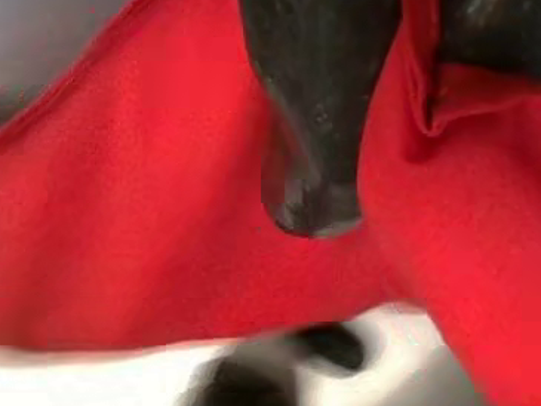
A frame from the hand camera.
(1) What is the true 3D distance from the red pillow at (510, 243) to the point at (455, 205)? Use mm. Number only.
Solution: 8
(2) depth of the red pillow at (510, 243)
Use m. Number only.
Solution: 0.062
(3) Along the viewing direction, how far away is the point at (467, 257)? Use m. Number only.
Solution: 0.063
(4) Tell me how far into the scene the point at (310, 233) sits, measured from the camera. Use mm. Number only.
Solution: 71
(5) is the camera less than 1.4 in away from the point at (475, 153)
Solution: no
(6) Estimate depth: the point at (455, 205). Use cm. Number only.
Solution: 6.2
